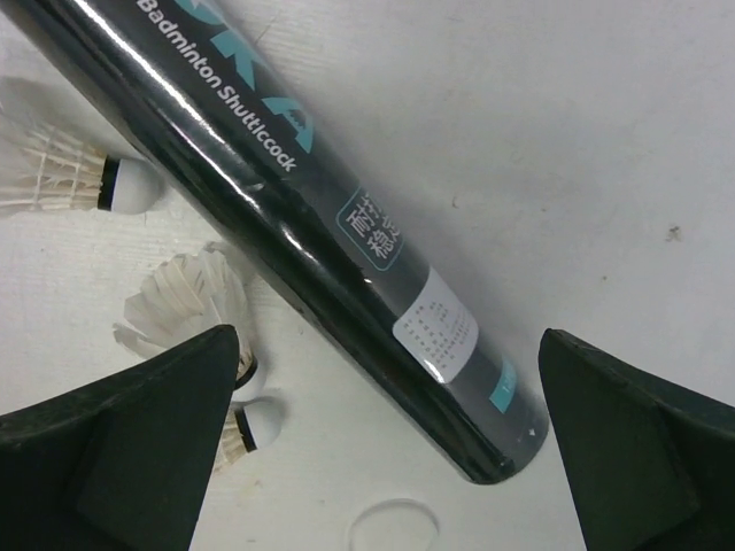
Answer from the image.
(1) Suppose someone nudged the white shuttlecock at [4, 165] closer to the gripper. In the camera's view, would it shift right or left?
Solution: right
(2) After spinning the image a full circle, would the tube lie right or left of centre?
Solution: left
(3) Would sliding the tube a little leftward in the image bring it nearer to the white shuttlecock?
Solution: yes
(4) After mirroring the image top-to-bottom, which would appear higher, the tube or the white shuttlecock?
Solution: the white shuttlecock
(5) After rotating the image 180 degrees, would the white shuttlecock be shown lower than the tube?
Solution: no
